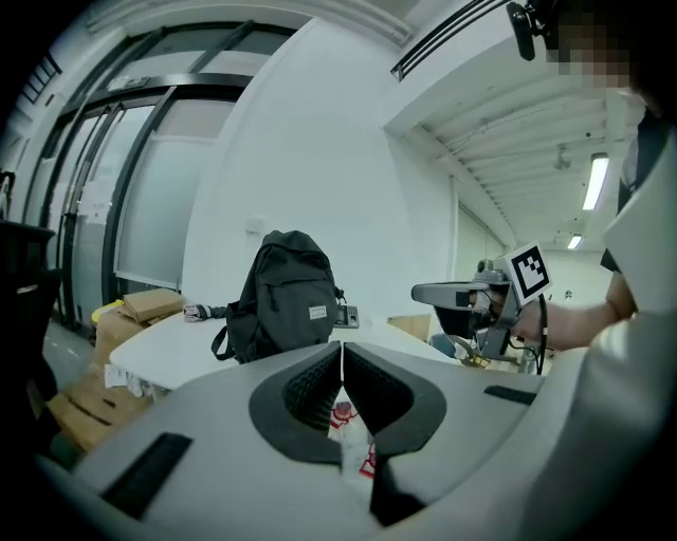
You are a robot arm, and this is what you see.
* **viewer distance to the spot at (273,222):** 88 centimetres.
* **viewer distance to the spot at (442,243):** 155 centimetres.
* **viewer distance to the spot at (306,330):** 37 centimetres.
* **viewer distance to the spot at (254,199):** 83 centimetres.
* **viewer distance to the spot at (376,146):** 112 centimetres.
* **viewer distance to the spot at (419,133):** 118 centimetres.
